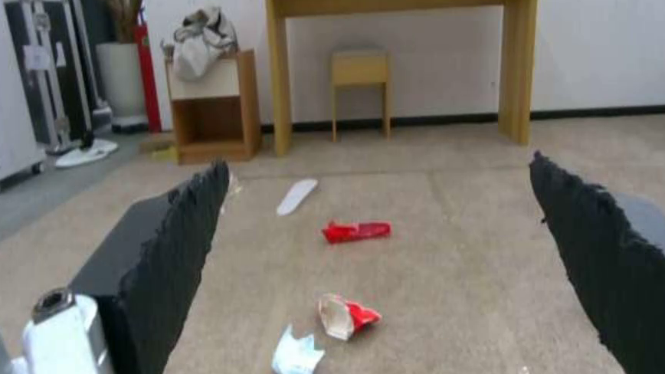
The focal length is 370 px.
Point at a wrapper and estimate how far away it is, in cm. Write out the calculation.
Position in the image: (357, 231)
Edge pixels: (322, 232), (391, 232)
Size in pixels = 391 − 322 = 69 px
Real size ≈ 23.0 cm
Depth = focal length × real size ÷ size in pixels = 370 × 23.0 ÷ 69 = 123.3 cm
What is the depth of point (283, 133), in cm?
212.9
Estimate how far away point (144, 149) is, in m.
2.28
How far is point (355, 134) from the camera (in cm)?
235.4
